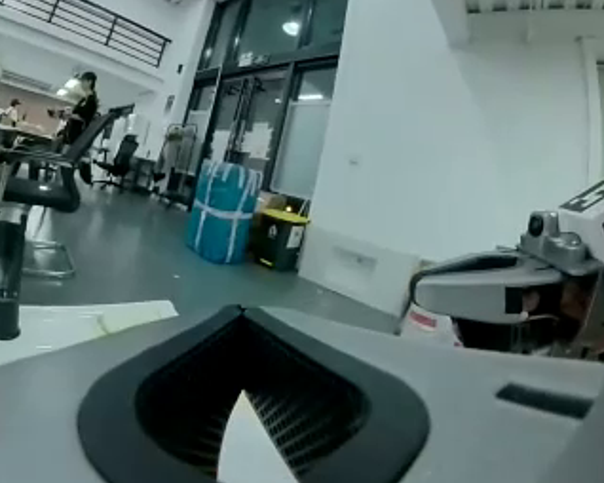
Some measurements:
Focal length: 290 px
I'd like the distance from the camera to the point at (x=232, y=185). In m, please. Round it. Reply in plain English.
The camera is 2.4 metres from the point at (x=232, y=185).

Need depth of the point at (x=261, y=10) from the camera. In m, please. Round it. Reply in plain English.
Roughly 4.0 metres from the viewpoint.

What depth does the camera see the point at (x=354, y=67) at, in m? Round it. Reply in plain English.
Depth: 2.7 metres.

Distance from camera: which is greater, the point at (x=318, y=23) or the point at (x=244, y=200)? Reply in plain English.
Probably the point at (x=318, y=23).

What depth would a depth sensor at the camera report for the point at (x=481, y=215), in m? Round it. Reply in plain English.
Estimated at 2.2 metres.

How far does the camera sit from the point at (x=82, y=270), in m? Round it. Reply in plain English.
That's 1.5 metres.

